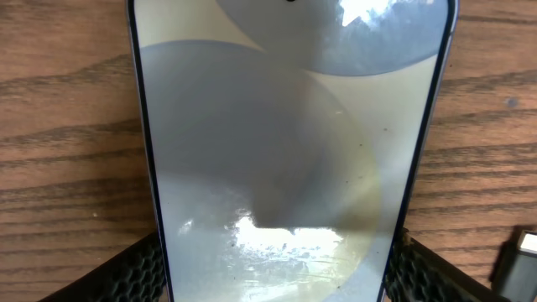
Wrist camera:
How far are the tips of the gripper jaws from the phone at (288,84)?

5.8 cm.

